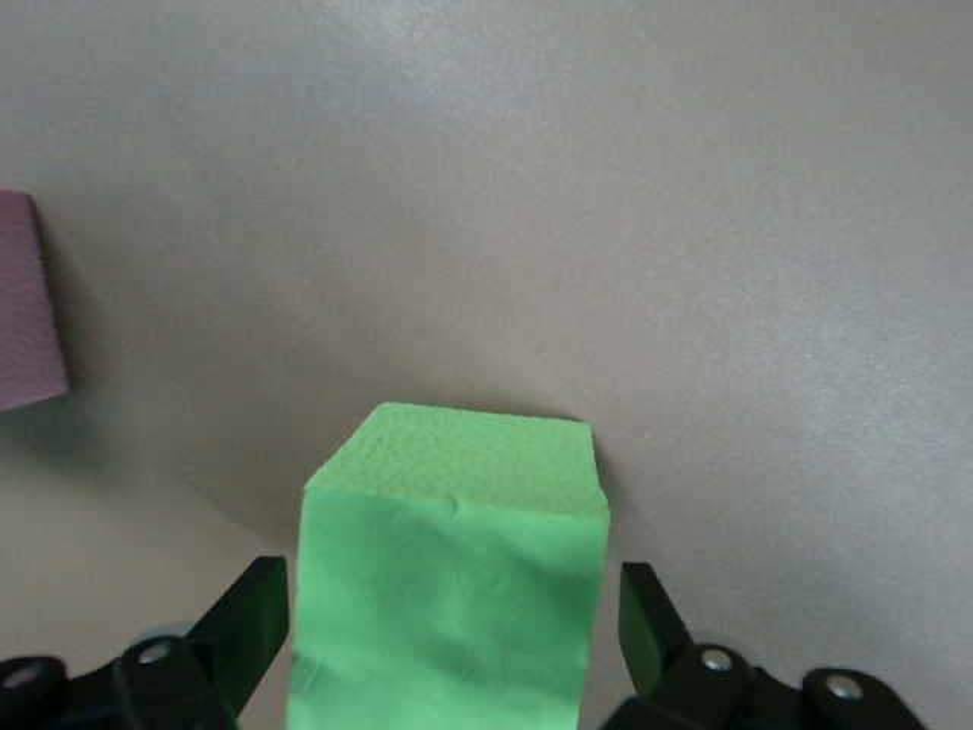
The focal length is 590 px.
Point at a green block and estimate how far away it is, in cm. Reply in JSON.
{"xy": [453, 525], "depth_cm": 11.1}
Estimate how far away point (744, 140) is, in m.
0.145
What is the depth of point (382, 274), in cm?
16.1
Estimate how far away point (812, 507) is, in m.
0.163
